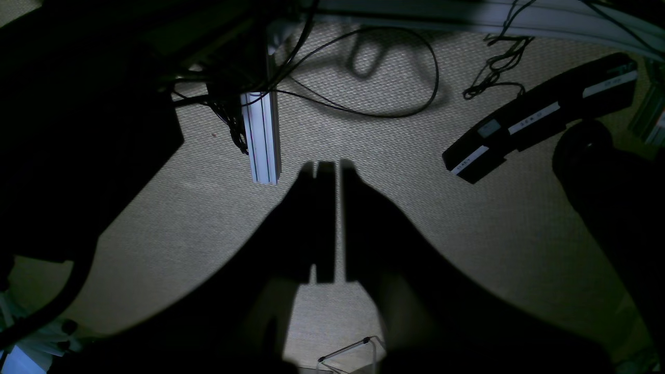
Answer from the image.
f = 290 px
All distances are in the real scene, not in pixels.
<question>how far pixel (x=461, y=253) from pixel (x=476, y=261)
Roughly is fine. Reply in plain English.</question>
<answer>Looks like 62 mm.</answer>
<question>Please compare pixel (x=346, y=145) and pixel (x=476, y=261) and say which is nearer to the camera. Reply in plain English.</question>
<answer>Pixel (x=346, y=145) is nearer the lens.</answer>
<question>Tell me the distance between pixel (x=346, y=145) and pixel (x=507, y=281). Roughly is fine. Reply in plain English.</question>
<answer>My estimate is 693 mm.</answer>
<question>How far off is pixel (x=507, y=281) from whoever took this picture? Roughly is fine. Reply in plain English.</question>
<answer>Close to 905 mm.</answer>
<question>Pixel (x=323, y=153) closer than pixel (x=461, y=253)? Write 1 for yes and 0 for no.</question>
<answer>1</answer>
